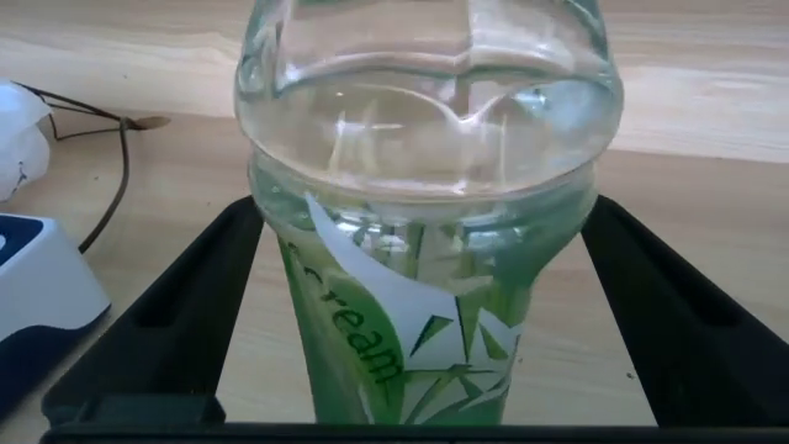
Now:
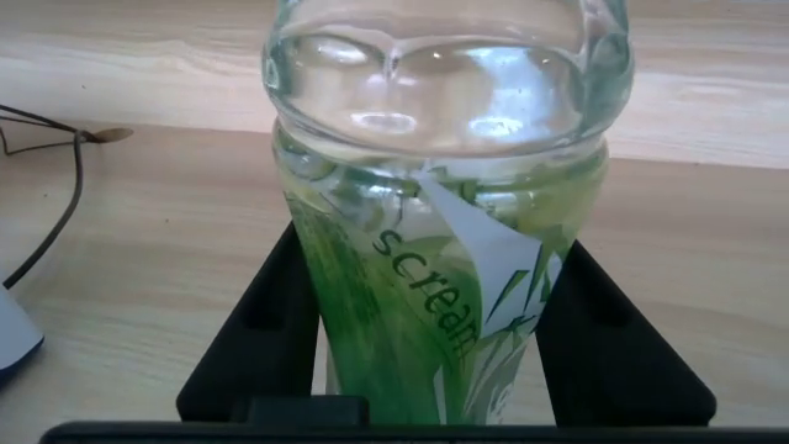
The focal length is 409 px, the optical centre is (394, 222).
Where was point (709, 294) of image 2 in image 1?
[725, 281]
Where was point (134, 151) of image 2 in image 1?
[173, 138]
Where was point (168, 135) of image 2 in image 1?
[203, 123]
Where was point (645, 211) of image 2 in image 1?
[665, 203]
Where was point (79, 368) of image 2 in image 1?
hidden
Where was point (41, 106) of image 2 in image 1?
[84, 95]
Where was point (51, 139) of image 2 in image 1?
[97, 126]
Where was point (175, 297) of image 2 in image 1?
hidden
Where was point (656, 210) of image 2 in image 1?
[676, 202]
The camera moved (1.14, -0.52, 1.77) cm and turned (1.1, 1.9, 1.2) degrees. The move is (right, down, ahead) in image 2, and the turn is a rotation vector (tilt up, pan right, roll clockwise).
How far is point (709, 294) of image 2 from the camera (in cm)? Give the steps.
In image 1: (725, 281)
Lens distortion: small
Without the rotation = (725, 281) rotated by (-1.1, -1.9, -1.2) degrees = (705, 281)
Shift in y = 281 - 294 = -13 px
Pixels from centre = 281 - 222 = 59 px
Depth = (focal length × move down - pixels from centre × move ahead) / shift = (409 × (-0.52) - 59 × 1.77) / (-13) = (-212.68 - 104.43) / (-13) = -317.11 / (-13) = 24.4 cm
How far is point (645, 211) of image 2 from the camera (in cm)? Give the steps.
In image 1: (665, 203)
Lens distortion: small
Without the rotation = (665, 203) rotated by (-1.1, -1.9, -1.2) degrees = (645, 206)
Shift in y = 206 - 211 = -5 px, too small to triangulate
Depth by eye ≈ 31.6 cm
